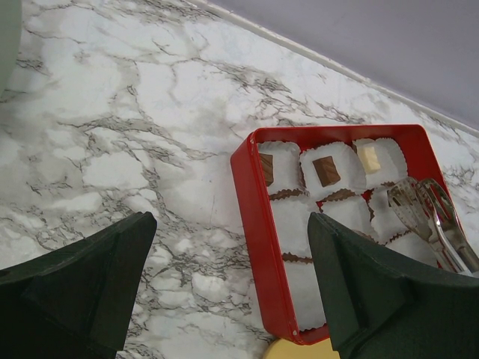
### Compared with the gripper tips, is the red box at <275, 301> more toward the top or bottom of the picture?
bottom

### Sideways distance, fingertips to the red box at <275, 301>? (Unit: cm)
3.7 centimeters to the right

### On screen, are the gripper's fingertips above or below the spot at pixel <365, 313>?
above

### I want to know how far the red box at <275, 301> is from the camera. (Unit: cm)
26.4 centimeters

